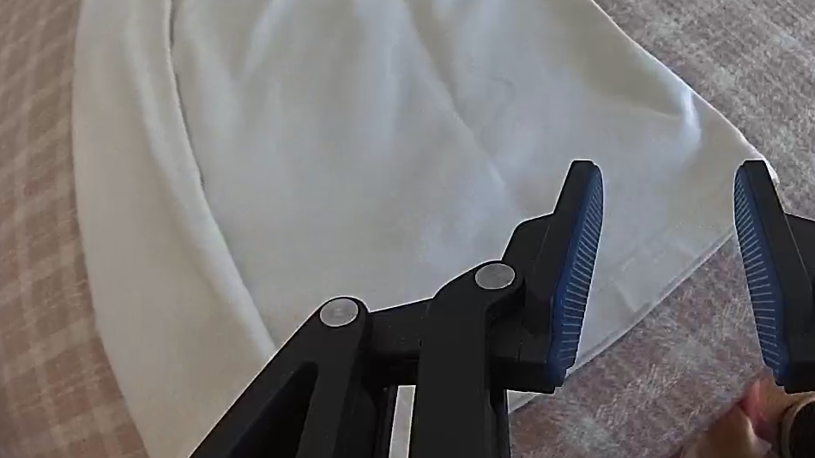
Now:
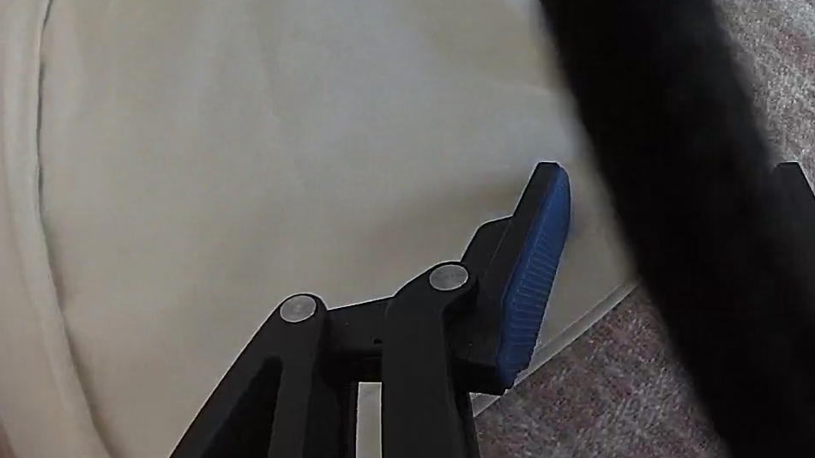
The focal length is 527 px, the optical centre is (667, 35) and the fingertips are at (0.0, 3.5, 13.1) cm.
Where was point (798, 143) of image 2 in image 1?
out of view
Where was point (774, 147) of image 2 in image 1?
[805, 155]
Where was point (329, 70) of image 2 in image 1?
[510, 100]
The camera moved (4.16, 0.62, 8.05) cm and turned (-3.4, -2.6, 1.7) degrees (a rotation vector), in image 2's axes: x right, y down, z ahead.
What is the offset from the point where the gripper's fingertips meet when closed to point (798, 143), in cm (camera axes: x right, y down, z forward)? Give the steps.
Match in image 1: out of view, so can't triangulate
Depth by eye ≈ 13.6 cm
Right of the camera ≈ 3.5 cm
Down from the camera ≈ 2.9 cm
Offset = (right, down, depth) - fingertips = (3.5, 2.9, 13.6) - (0.0, 3.5, 13.1) = (3.5, -0.6, 0.5) cm
Between the fingers? maybe
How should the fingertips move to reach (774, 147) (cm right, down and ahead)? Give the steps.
Match in image 1: (805, 155)
Lens distortion: too large to triangulate
Depth by eye ≈ 12.5 cm
Right of the camera ≈ 2.6 cm
Down from the camera ≈ 2.8 cm
Offset = (right, down, depth) - fingertips = (2.6, 2.8, 12.5) - (0.0, 3.5, 13.1) = (2.6, -0.7, -0.6) cm
Between the fingers? maybe
